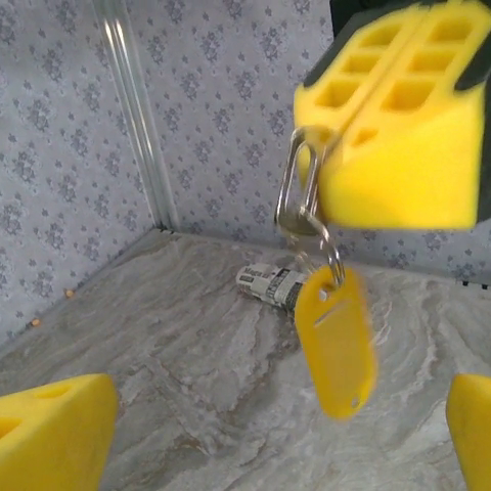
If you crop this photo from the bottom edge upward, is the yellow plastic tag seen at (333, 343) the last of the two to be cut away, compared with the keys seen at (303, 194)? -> No
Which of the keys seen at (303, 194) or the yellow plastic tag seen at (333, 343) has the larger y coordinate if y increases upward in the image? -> The keys
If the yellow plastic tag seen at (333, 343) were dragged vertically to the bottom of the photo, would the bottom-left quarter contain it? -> No
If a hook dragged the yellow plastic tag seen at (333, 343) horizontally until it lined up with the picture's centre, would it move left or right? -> Left
